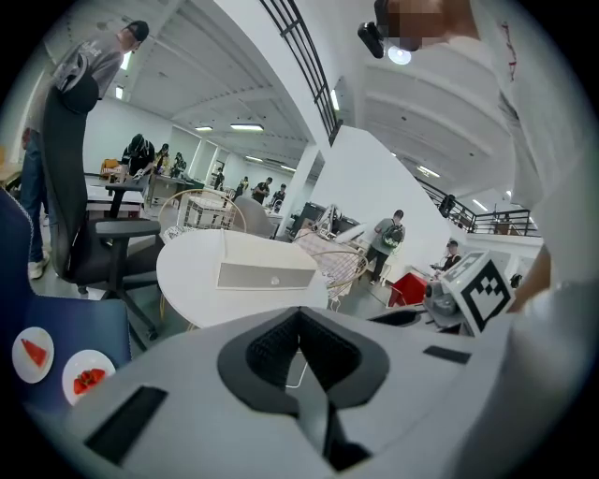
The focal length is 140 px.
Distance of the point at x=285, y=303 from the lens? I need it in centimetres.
30.1 centimetres
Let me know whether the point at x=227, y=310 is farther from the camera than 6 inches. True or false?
true
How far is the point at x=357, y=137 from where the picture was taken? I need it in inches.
131.7 inches
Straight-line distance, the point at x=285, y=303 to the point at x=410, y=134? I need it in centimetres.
755.0 centimetres
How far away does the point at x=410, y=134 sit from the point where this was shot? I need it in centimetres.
415.3 centimetres
